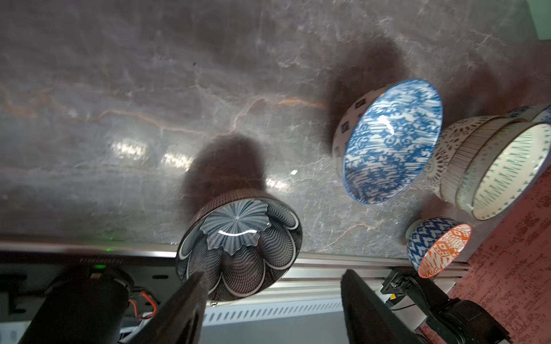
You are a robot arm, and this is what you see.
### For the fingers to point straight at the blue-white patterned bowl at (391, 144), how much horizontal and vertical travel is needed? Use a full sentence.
To center the blue-white patterned bowl at (391, 144) on the tool axis, the gripper moves 5.6 in right and 0.4 in up.

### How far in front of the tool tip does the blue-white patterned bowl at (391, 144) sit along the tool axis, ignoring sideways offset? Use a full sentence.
Along the gripper's pointing direction, the blue-white patterned bowl at (391, 144) lies ahead of the fingertips by 6.2 in.

